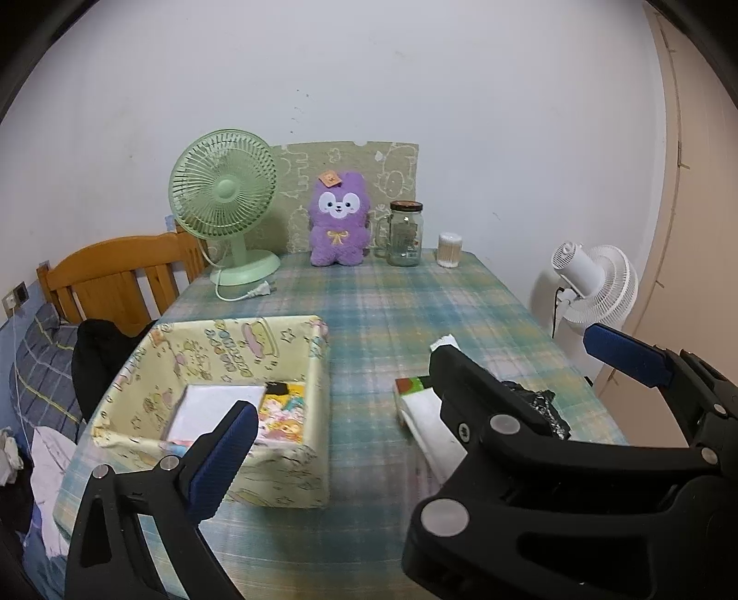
(1) Judging by depth only, is the point at x=251, y=186 nearer to the viewer than the point at x=473, y=375?
1. Yes
2. No
Solution: 2
(2) Distance of the point at x=491, y=389 from camera < 6 in?
1. Yes
2. No
Solution: 1
(3) Tell me the distance between the camera and the point at x=195, y=260.
1. 25.5 in
2. 14.1 in
3. 7.8 in
Solution: 1
